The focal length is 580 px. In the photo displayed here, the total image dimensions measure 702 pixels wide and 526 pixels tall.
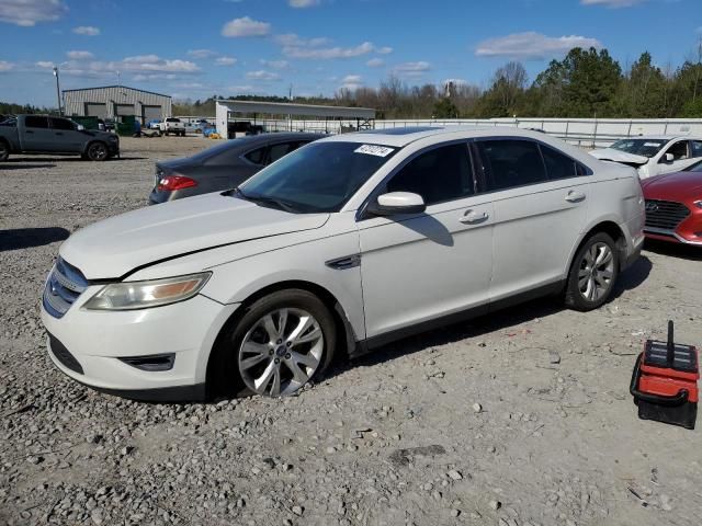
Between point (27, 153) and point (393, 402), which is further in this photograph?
point (27, 153)

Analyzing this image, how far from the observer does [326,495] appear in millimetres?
2768

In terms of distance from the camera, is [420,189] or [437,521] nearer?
[437,521]

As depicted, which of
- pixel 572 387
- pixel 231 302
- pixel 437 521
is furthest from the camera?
pixel 572 387

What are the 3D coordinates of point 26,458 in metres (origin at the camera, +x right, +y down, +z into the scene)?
(-1.68, 1.02, 3.03)

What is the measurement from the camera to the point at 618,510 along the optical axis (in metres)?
2.69

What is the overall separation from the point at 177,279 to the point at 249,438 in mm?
968

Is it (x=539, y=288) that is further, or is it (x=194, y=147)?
(x=194, y=147)

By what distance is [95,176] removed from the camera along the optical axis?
17.2 meters

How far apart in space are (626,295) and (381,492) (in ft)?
14.0

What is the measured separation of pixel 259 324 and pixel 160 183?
4547 mm

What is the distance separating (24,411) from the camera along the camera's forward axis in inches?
137

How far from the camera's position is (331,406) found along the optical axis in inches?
142

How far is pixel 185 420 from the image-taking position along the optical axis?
3.41 meters

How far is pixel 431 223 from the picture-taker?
4.05 m

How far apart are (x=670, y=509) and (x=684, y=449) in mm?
607

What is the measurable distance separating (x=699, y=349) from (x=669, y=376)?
1.33 m

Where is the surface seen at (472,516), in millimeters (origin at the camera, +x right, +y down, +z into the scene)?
(548, 1147, 2635)

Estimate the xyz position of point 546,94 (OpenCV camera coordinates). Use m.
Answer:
(24.32, -20.91, 72.44)

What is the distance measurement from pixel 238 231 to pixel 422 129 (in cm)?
194

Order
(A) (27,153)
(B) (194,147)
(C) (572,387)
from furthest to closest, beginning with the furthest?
(B) (194,147) > (A) (27,153) > (C) (572,387)

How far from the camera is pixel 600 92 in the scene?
64375mm

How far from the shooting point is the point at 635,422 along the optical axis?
3.48 meters
